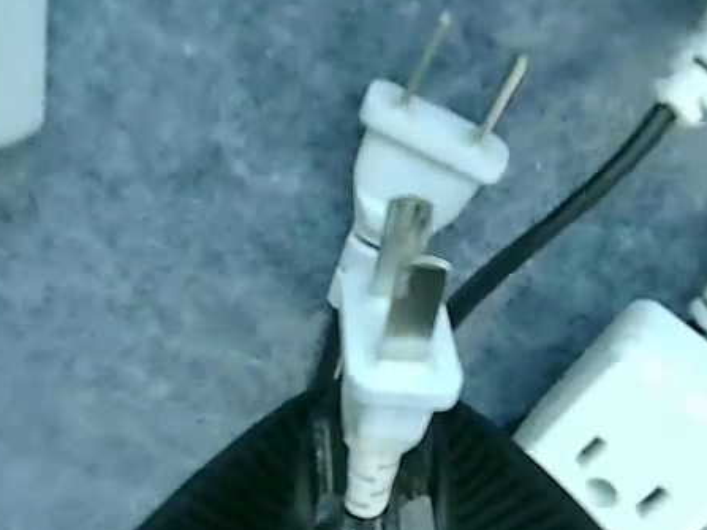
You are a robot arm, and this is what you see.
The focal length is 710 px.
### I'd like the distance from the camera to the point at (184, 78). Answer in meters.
0.120 m

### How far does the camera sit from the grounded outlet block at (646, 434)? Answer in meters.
0.109 m

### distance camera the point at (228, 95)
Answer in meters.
0.120 m

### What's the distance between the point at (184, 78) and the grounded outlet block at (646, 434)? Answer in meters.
0.094 m

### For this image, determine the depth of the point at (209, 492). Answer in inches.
3.8 in

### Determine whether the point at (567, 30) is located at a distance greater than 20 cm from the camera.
Nope

